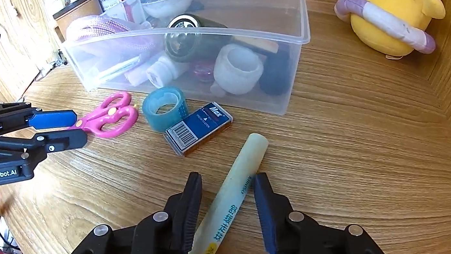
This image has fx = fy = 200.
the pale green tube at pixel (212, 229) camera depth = 4 inches
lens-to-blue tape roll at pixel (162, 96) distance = 7 inches
